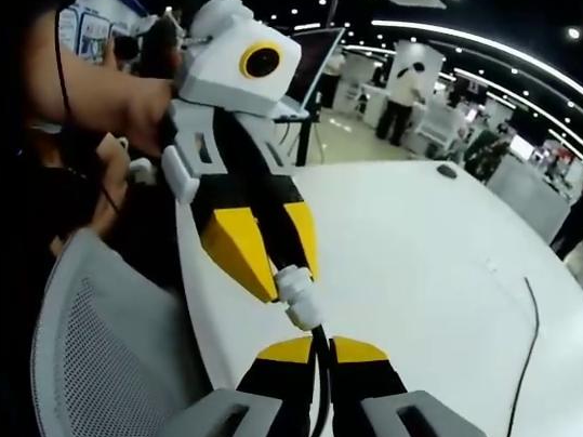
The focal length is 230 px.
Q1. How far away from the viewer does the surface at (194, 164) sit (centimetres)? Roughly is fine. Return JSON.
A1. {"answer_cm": 11}

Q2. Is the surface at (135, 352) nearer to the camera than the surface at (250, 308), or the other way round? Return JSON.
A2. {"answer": "surface at (135, 352)"}

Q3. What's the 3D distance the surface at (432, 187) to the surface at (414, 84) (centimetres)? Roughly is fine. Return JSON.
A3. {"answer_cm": 306}

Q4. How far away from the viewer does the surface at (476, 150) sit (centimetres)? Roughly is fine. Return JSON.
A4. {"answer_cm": 189}

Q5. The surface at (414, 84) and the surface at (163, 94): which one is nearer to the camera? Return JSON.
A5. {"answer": "surface at (163, 94)"}

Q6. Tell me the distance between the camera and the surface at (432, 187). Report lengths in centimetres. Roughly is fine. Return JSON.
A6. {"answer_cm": 65}

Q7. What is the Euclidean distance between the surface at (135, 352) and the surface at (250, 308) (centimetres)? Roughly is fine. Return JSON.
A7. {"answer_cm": 17}

